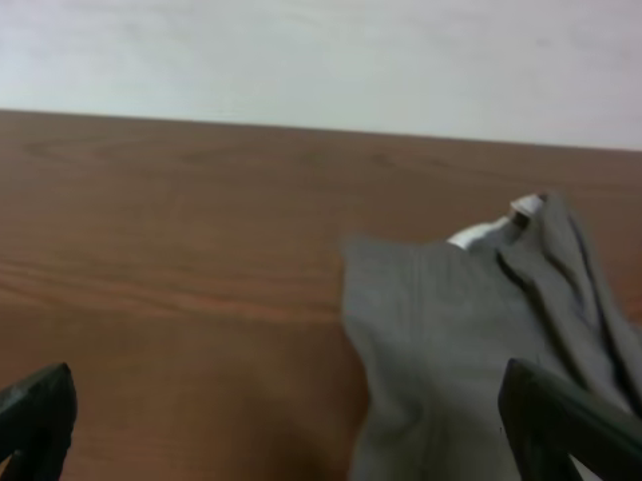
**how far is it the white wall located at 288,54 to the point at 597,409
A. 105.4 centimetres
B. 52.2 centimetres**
B

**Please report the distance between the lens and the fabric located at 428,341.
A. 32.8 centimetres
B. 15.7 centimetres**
A

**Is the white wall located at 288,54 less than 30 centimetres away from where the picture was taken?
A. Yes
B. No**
B

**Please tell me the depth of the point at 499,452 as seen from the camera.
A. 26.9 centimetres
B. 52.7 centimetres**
A

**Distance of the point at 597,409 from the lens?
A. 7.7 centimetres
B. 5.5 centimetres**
A

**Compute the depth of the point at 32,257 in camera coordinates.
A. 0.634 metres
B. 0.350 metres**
B

